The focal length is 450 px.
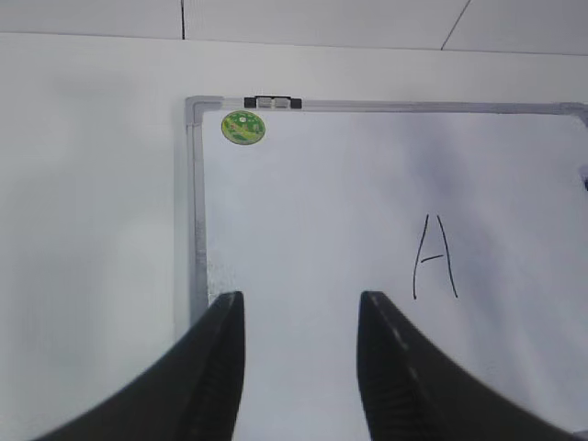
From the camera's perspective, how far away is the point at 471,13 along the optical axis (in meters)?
0.654

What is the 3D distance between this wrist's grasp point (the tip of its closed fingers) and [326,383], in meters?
0.336

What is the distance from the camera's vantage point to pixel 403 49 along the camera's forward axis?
2.278ft

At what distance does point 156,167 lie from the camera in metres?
0.522

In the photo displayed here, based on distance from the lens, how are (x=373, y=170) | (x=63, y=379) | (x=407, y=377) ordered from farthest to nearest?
(x=373, y=170) → (x=63, y=379) → (x=407, y=377)

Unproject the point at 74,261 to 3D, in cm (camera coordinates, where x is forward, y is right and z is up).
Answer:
(45.4, -21.9, -5.6)

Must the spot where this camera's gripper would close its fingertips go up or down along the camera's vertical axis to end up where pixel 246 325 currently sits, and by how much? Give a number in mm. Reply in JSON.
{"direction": "down", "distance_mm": 83}

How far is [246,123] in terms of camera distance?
22.43 inches

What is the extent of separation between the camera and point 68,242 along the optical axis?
462 mm

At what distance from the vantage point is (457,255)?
52.5 centimetres

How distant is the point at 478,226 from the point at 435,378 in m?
0.514

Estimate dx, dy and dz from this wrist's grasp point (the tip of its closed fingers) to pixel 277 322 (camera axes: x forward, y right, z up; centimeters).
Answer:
(32.9, -2.0, -8.2)

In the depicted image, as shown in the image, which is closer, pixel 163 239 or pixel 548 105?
pixel 163 239

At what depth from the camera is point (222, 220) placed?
49.7cm

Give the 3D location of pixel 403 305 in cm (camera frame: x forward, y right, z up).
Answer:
(48.2, 11.6, -10.7)

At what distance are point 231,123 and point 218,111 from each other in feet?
0.080

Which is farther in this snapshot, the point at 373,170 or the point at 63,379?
the point at 373,170

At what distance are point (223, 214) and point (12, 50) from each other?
0.350 metres

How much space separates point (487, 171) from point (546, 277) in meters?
0.150

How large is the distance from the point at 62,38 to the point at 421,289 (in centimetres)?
54.9

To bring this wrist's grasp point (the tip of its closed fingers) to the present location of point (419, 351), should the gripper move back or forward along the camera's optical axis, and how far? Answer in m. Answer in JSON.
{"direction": "back", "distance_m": 0.033}

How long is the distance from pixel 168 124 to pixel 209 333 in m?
0.499

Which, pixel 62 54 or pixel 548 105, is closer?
pixel 62 54

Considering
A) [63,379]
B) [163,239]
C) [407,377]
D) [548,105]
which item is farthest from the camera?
[548,105]

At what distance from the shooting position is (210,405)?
79mm

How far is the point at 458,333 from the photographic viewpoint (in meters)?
0.477

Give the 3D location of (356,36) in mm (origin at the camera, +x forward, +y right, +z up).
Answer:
(662, 90, 246)
